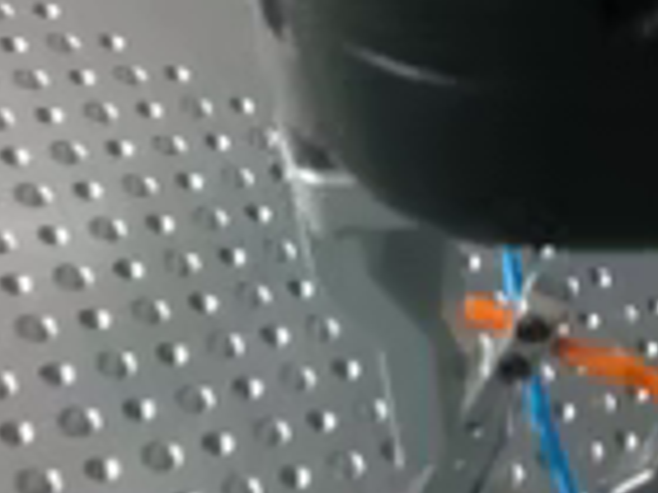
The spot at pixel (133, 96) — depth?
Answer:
about 43.0 cm
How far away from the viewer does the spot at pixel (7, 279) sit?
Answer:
about 37.3 cm
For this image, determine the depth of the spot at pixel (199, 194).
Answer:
about 41.1 cm
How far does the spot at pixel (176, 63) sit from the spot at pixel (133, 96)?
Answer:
about 2.2 cm
